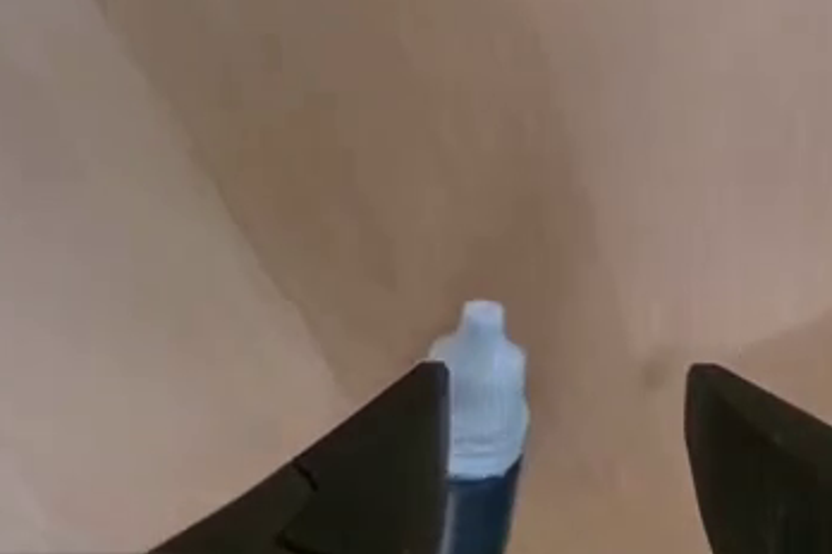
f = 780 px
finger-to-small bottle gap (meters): 0.02
